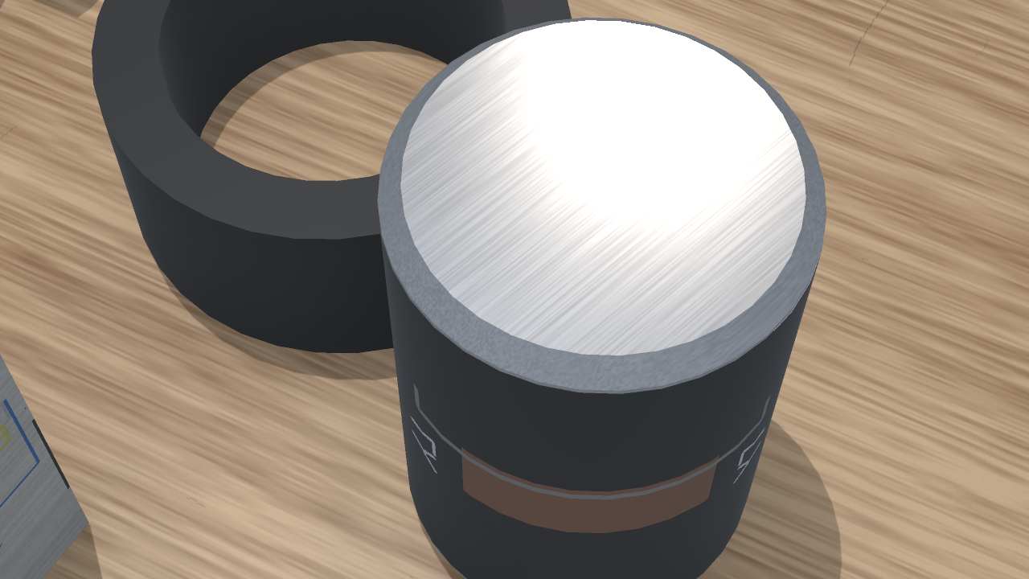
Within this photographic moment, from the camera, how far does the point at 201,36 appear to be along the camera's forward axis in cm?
40.0

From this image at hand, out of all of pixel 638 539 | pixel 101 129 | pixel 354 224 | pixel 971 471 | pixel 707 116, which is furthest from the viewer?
pixel 101 129

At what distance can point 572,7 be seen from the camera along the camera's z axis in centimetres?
43.9

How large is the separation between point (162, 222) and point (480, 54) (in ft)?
0.346

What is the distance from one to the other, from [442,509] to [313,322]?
62 mm

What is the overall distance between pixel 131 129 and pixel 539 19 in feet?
0.299

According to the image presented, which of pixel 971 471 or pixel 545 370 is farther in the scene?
pixel 971 471

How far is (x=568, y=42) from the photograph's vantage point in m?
0.293

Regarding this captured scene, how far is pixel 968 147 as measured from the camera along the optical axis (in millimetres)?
417

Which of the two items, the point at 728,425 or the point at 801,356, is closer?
the point at 728,425

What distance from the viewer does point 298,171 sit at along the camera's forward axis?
0.413 metres

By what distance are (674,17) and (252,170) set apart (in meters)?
0.134

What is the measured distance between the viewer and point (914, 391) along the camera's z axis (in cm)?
38.3

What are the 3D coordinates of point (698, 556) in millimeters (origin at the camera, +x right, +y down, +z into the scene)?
(37, 53, 342)

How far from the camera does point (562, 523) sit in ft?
1.012

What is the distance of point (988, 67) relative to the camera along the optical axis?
0.430 m

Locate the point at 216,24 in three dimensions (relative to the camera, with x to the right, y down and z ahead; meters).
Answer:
(-0.070, -0.062, 0.404)
